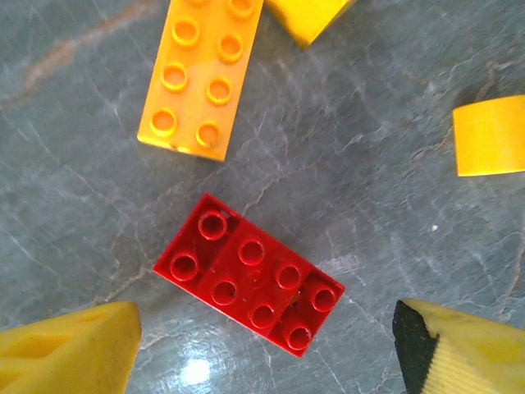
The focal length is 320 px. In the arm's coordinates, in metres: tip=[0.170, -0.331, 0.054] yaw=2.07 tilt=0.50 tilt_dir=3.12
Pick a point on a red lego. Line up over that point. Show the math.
Red lego: at (221, 258)
Where the gripper would land: (248, 296)
Gap right in the picture ≈ -0.009 m
Gap up in the picture ≈ 0.014 m
Picture right, in the arm's axes = (cos(yaw), sin(yaw)) = (cos(2.07), sin(2.07)) = (-0.479, 0.878)
Picture up, in the arm's axes = (-sin(yaw), cos(yaw)) = (-0.878, -0.479)
Move = gap right × picture right + gap up × picture up = -0.009 × (-0.479, 0.878) + 0.014 × (-0.878, -0.479) = (-0.008, -0.015) m
Target = tip + move = (0.170, -0.331) + (-0.008, -0.015) = (0.162, -0.346) m
Distance to move = √((-0.008)² + (-0.015)²) = 0.017 m
Lined up before moving (within 0.02 m)? 0.017 < 0.02, so yes
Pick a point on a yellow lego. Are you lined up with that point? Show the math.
Yellow lego: at (207, 41)
Where the gripper would land: (248, 296)
Gap right in the picture ≈ -0.012 m
Gap up in the picture ≈ 0.091 m
Picture right, in the arm's axes = (cos(yaw), sin(yaw)) = (cos(2.07), sin(2.07)) = (-0.479, 0.878)
Picture up, in the arm's axes = (-sin(yaw), cos(yaw)) = (-0.878, -0.479)
Move = gap right × picture right + gap up × picture up = -0.012 × (-0.479, 0.878) + 0.091 × (-0.878, -0.479) = (-0.074, -0.054) m
Target = tip + move = (0.170, -0.331) + (-0.074, -0.054) = (0.096, -0.385) m
Distance to move = √((-0.074)² + (-0.054)²) = 0.092 m
Lined up (within 0.02 m)? 0.092 ≥ 0.02, so no
